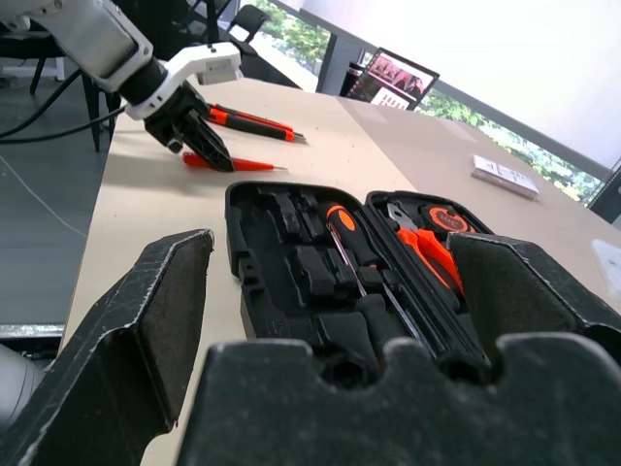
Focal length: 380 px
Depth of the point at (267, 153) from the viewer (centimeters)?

49 centimeters

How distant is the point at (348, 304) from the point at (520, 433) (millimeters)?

251 millimeters

